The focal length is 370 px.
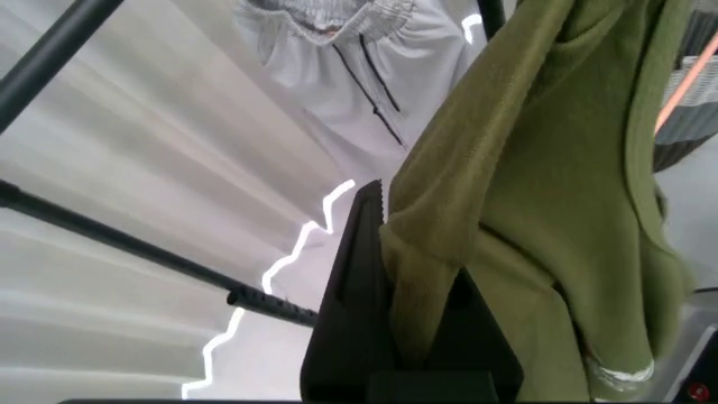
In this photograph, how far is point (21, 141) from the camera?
0.787 meters

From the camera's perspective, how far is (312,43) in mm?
495

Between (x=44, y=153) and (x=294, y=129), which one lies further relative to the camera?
(x=294, y=129)

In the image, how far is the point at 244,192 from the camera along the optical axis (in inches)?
49.79

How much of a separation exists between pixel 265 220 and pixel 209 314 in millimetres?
429

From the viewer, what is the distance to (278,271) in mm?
1560

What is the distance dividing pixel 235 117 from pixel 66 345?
0.843 meters

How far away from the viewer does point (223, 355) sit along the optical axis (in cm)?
150.7

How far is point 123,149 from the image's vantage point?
3.081ft

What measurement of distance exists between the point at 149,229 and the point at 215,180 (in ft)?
0.801

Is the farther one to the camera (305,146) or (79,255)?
(305,146)

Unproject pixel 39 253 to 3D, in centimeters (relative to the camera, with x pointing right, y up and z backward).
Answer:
(-80.5, -12.4, -90.9)

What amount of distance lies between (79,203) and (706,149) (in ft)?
5.718

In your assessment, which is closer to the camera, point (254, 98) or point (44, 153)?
point (44, 153)

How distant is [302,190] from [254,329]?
612 mm

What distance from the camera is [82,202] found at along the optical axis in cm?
92.4

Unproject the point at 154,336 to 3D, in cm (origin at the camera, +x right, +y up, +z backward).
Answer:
(-71.5, -46.6, -127.1)

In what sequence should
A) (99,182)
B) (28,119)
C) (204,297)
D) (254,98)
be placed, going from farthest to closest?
(204,297) > (254,98) > (99,182) > (28,119)

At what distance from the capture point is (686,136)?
905mm

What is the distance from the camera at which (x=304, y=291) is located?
145.1 cm

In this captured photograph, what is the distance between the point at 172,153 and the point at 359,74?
72.7 cm

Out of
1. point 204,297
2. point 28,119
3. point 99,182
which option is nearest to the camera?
point 28,119

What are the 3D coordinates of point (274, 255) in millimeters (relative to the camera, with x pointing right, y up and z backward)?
(-340, -212, -1507)
